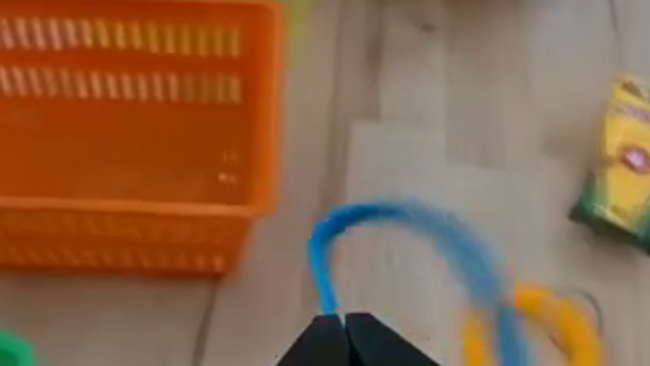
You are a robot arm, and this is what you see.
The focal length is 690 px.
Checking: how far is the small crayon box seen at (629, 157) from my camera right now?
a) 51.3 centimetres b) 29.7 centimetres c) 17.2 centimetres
b) 29.7 centimetres

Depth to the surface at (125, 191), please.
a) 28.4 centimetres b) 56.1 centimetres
a) 28.4 centimetres

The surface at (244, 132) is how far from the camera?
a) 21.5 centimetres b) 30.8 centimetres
b) 30.8 centimetres

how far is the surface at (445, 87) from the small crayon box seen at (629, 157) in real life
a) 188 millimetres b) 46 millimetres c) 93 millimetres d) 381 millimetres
c) 93 millimetres

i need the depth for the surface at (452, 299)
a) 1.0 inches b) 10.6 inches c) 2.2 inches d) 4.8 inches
b) 10.6 inches

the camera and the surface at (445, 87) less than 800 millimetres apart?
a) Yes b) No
a) Yes

